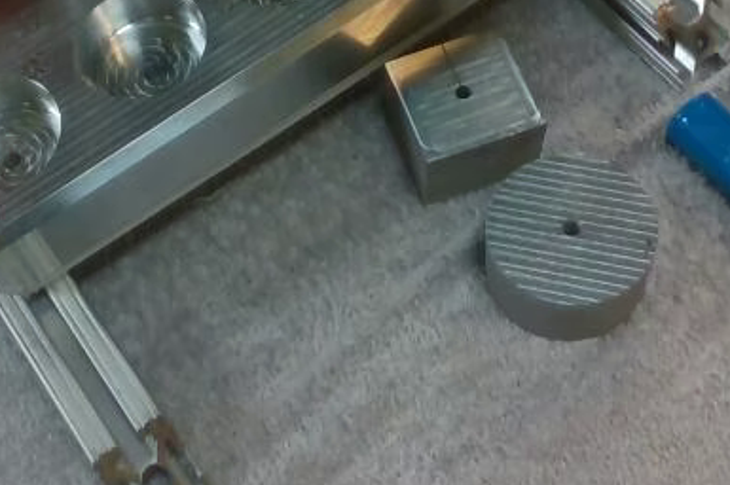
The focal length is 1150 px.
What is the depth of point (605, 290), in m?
0.33
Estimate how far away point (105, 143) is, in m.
0.34
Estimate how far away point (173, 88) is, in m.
0.34
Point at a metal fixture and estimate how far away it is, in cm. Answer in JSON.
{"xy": [169, 10], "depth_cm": 35.6}
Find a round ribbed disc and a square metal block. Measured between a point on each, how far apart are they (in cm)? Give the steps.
Round ribbed disc: at (569, 243), depth ≈ 33.4 cm
Square metal block: at (465, 110), depth ≈ 35.7 cm
Gap in the image plane ≈ 4.9 cm
Depth gap = 35.7 - 33.4 = 2.3 cm
Straight-line distance = √(gap in the image plane² + depth gap²) = √(4.9² + 2.3²) = 5.4 cm
